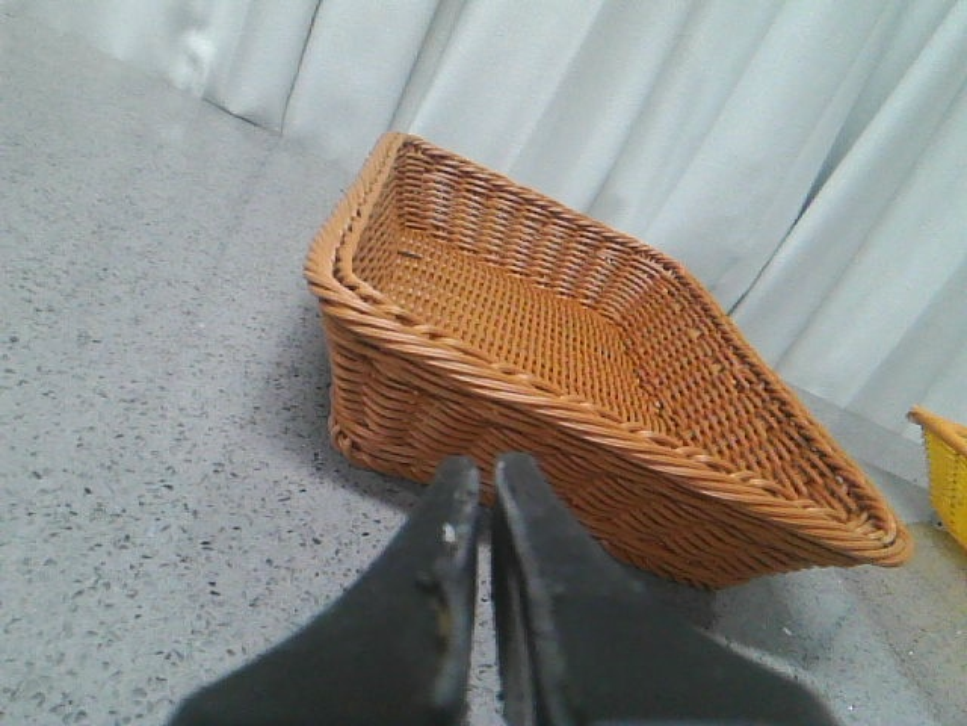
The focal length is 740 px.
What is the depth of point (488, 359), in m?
0.230
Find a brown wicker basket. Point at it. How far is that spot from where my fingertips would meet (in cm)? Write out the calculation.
Where the fingertips would meet: pixel (482, 544), depth ≈ 11.6 cm
Brown wicker basket: pixel (590, 365), depth ≈ 45.0 cm
Ahead = object depth − fingertip depth = 45.0 − 11.6 = 33.4 cm
Right of the fingertips ≈ 6.4 cm
Down from the fingertips ≈ -1.3 cm
Total distance = √(ahead² + right² + down²) = √(33.4² + 6.4² + (-1.3)²) = 34.0 cm
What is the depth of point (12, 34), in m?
0.517
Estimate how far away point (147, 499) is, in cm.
21.2
